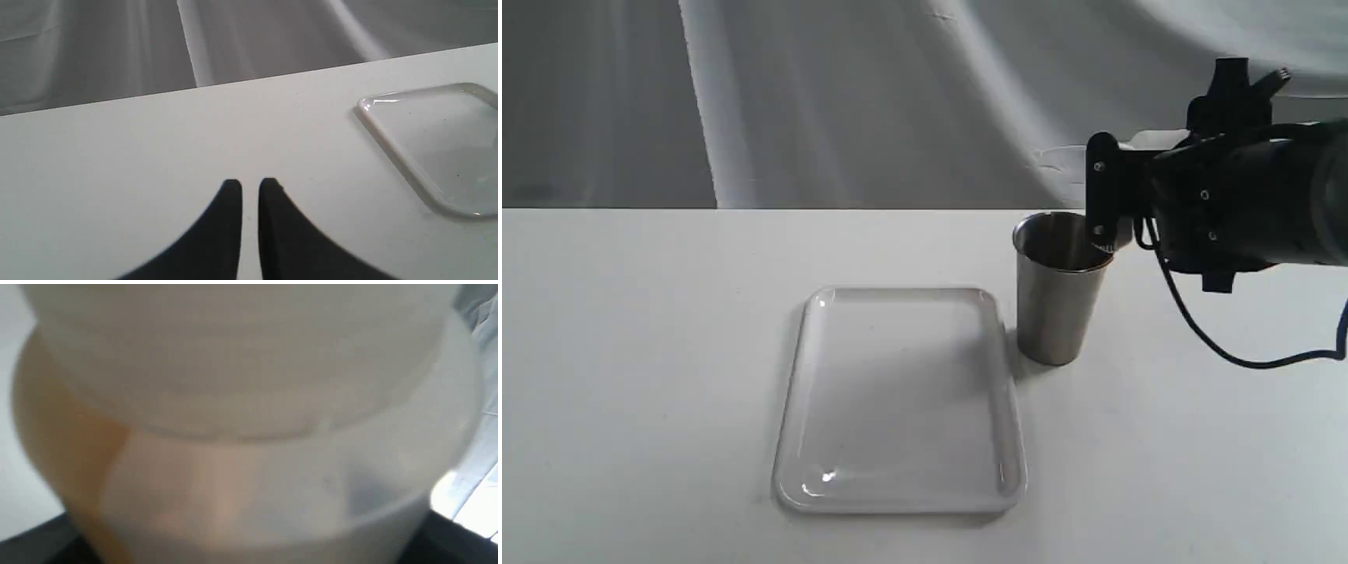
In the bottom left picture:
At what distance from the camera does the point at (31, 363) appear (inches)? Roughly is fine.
10 in from the camera.

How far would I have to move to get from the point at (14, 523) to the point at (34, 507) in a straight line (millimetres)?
It comes to 18 mm.

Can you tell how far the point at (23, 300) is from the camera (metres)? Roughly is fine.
Its depth is about 0.22 m.

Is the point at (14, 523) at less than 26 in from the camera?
Yes.

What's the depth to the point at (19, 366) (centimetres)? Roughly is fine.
It's 24 cm away.

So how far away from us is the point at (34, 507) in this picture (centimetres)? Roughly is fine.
Close to 30 cm.

